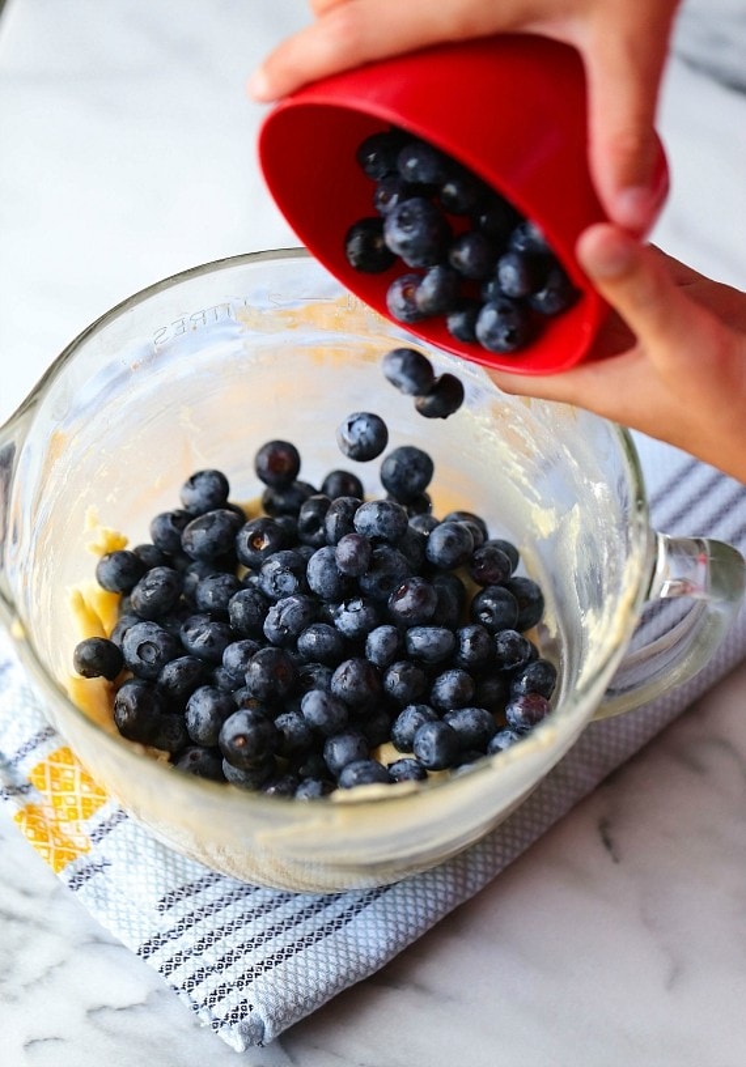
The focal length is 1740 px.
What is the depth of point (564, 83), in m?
0.460
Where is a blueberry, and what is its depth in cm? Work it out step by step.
Pixel: (416, 232)
Edge pixels: (399, 204), (435, 264)
Size in pixels = sqrt((435 - 399)^2 + (264 - 204)^2) = 70 px
True size: about 1.9 cm
Depth = focal length * true size / size in pixels = 1740 * 1.9 / 70 = 47.2 cm
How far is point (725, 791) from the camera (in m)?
0.609
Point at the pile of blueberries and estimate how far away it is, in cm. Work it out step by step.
Pixel: (321, 625)
Edge pixels: (77, 645), (537, 621)
Size in pixels = sqrt((537 - 77)^2 + (645 - 621)^2) = 461 px
True size: about 15.0 cm
Depth = focal length * true size / size in pixels = 1740 * 15.0 / 461 = 56.6 cm
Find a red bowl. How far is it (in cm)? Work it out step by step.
Pixel: (477, 130)
Edge pixels: (270, 111), (605, 216)
Size in pixels = sqrt((605 - 270)^2 + (216 - 111)^2) = 351 px
True size: about 9.2 cm
Depth = focal length * true size / size in pixels = 1740 * 9.2 / 351 = 45.6 cm
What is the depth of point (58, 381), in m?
0.553
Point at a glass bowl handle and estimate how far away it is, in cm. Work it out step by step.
Pixel: (691, 630)
Edge pixels: (605, 718), (723, 543)
Size in pixels = sqrt((723 - 605)^2 + (718 - 543)^2) = 211 px
True size: about 6.7 cm
Depth = focal length * true size / size in pixels = 1740 * 6.7 / 211 = 55.3 cm
